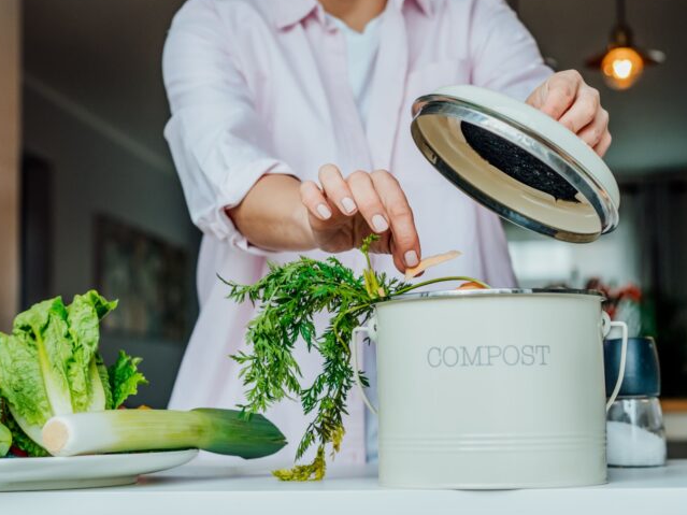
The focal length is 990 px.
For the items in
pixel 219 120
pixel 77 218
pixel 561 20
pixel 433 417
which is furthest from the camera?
pixel 77 218

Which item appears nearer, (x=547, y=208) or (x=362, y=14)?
(x=547, y=208)

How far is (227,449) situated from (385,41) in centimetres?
76

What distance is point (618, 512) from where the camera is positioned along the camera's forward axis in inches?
25.1

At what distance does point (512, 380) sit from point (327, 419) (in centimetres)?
20

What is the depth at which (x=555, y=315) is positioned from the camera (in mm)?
674

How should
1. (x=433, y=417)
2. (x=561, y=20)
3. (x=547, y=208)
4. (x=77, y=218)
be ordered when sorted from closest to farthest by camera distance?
(x=433, y=417), (x=547, y=208), (x=561, y=20), (x=77, y=218)

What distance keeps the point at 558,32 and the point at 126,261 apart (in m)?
3.18

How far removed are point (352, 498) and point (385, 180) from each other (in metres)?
0.27

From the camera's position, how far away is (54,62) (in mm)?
5337

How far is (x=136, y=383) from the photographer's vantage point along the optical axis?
860 millimetres

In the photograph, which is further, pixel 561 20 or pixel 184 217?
pixel 184 217

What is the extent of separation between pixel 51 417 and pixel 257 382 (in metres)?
0.16

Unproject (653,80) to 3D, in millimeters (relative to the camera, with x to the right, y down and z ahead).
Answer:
(1941, -1112, 6248)

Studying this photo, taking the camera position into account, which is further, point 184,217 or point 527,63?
point 184,217

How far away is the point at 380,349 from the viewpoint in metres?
0.72

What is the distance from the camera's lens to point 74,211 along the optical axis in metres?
6.07

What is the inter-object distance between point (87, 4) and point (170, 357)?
133 inches

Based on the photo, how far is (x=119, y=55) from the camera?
17.3 ft

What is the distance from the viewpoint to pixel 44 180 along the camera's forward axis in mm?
5749

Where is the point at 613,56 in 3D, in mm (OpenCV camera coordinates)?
(971, -724, 3585)

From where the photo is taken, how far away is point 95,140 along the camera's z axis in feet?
20.7

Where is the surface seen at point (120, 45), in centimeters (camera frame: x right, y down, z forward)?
(-115, -110, 513)
